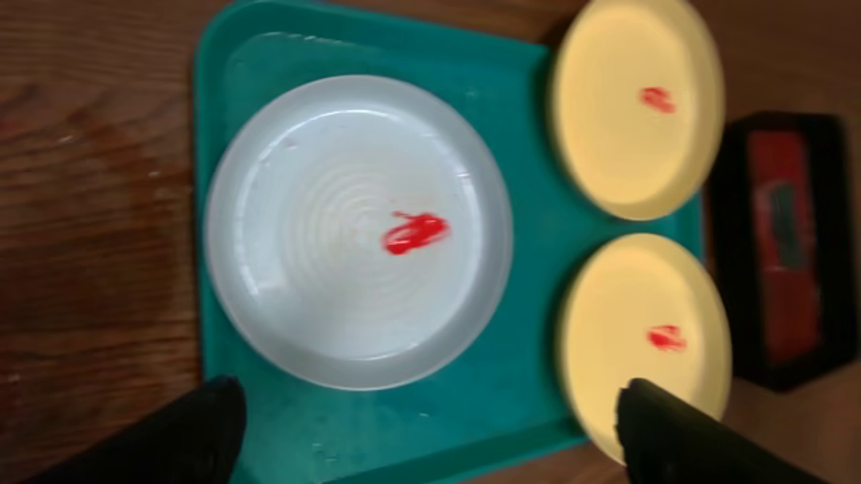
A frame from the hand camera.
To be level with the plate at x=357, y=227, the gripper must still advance 17.7 cm.
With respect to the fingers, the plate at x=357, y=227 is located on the left.
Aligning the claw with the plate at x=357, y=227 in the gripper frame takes 4.6 cm left and 3.8 cm down.
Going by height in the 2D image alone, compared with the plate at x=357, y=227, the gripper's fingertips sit lower.
